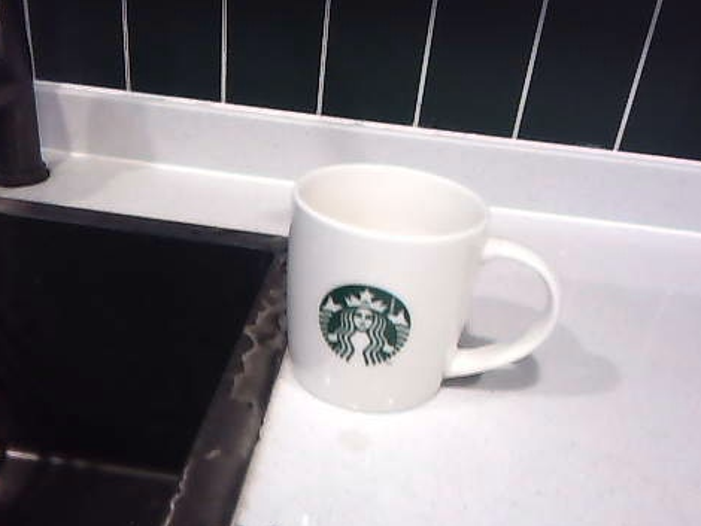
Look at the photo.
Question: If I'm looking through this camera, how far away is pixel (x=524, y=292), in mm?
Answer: 432

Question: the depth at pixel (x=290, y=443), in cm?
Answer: 28.6

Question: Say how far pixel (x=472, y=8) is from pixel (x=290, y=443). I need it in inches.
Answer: 14.1

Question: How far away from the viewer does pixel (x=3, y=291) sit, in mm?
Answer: 461

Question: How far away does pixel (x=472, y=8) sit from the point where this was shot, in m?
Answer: 0.504

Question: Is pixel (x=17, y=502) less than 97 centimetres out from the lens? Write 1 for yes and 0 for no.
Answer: 1

